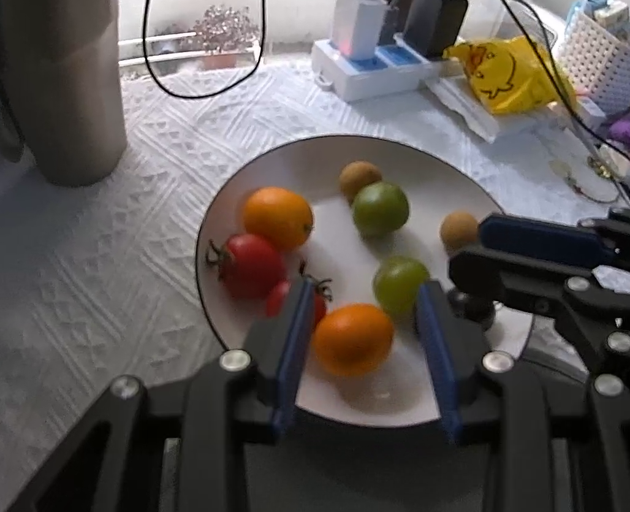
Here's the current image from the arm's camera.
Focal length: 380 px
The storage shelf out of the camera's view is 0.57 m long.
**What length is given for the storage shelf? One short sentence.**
The storage shelf is 0.57 m long.

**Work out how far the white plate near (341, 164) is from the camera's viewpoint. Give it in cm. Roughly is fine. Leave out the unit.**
23

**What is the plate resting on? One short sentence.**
The plate is on a table covered with a patterned cloth.

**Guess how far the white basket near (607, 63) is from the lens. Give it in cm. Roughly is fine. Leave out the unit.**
27

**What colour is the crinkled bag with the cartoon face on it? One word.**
Yellow

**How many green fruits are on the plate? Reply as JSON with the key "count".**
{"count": 2}

